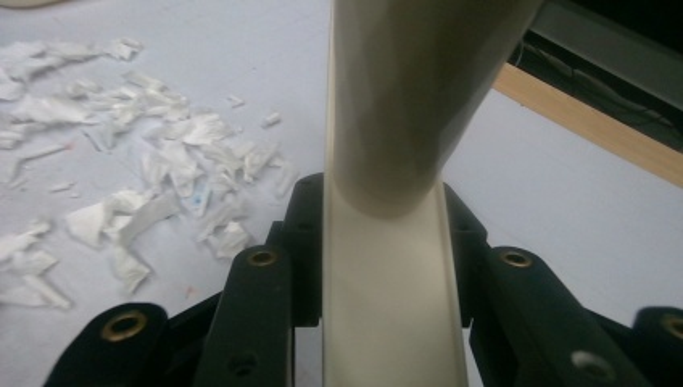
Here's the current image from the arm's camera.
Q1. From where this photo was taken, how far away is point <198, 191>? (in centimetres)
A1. 22

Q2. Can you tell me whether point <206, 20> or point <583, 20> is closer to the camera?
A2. point <206, 20>

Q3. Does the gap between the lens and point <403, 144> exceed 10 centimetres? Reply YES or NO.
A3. NO

